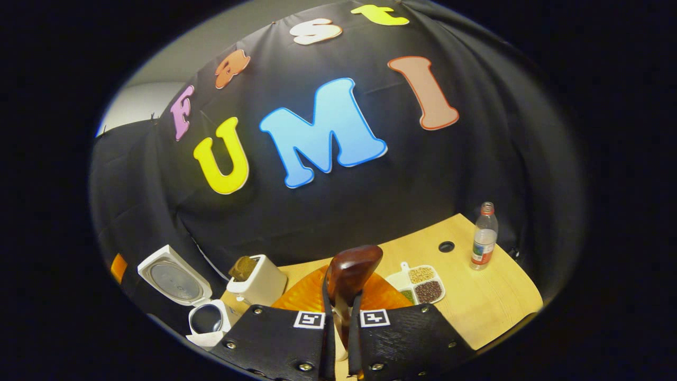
Tell me: the spot at x=287, y=169 or the spot at x=335, y=268, which is nearer the camera?
Answer:
The spot at x=335, y=268 is nearer the lens.
ok so the spot at x=270, y=235 and the spot at x=333, y=74, which one is further away from the camera in this shot
Answer:
The spot at x=270, y=235, by depth.
need distance the spot at x=309, y=205 to the spot at x=335, y=268
Answer:
Around 46.8cm, point to point.
Of the spot at x=361, y=68 and the spot at x=218, y=101, which has the smaller depth?
Answer:
The spot at x=361, y=68 is nearer the lens.
How far would I have to move to get from the spot at x=287, y=169 to the spot at x=361, y=68 in a straight line?
Answer:
About 43.1cm.
What's the camera's distance to the spot at x=309, y=205?
Answer:
Looks like 54.4cm.
need distance the spot at x=270, y=235 to the spot at x=333, y=74
Answer:
About 67.9cm apart.
